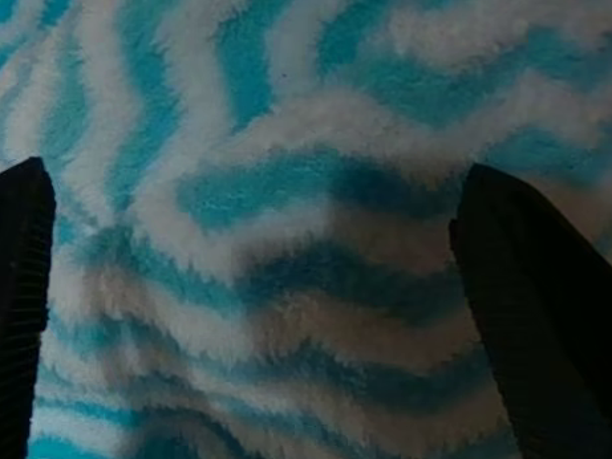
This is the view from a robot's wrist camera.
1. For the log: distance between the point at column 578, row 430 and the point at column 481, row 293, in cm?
About 3.1 cm.
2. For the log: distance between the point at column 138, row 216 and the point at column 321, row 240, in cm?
About 3.1 cm.
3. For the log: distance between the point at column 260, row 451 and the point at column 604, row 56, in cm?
About 9.2 cm.
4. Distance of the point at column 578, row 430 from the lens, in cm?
9.2 cm or so.
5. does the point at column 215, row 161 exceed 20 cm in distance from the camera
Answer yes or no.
no
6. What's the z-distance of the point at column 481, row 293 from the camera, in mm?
The depth is 121 mm.
